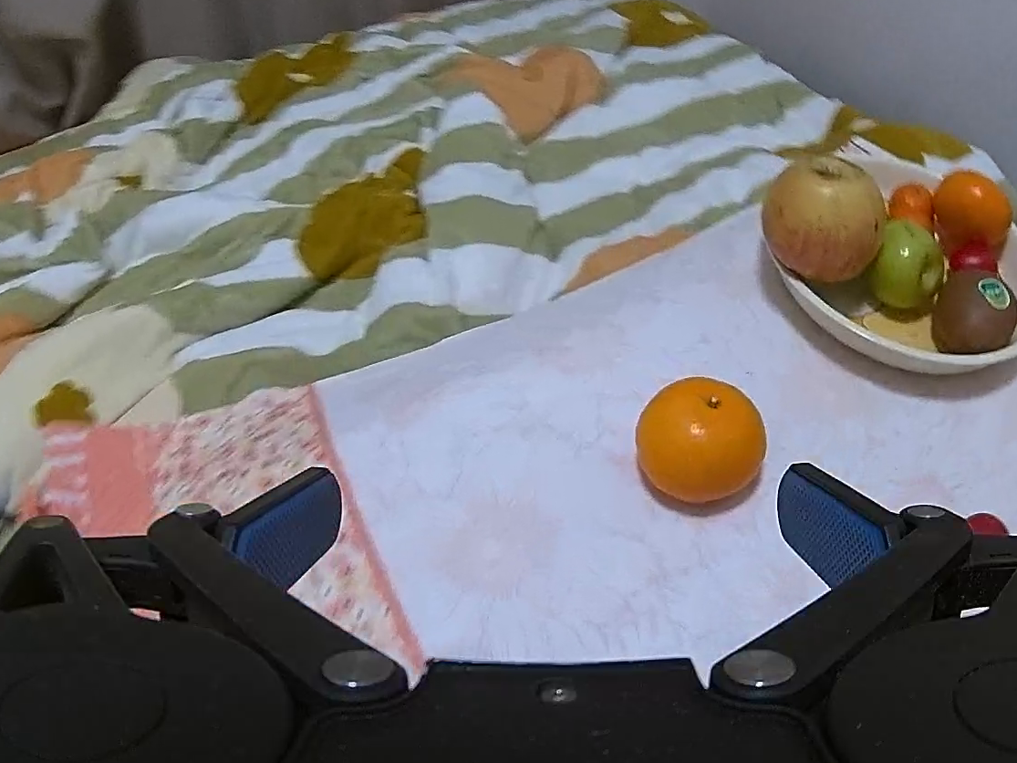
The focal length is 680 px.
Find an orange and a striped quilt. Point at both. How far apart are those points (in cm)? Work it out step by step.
Orange: at (700, 452), depth ≈ 28.7 cm
Striped quilt: at (267, 193), depth ≈ 82.1 cm
Gap across the image ≈ 49.3 cm
Depth gap = 82.1 - 28.7 = 53.4 cm
Distance = sqrt(gap across the image^2 + depth gap^2) = sqrt(49.3^2 + 53.4^2) = 72.7 cm
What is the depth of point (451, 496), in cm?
31.7
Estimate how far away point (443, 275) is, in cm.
63.9
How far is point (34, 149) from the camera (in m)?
0.911
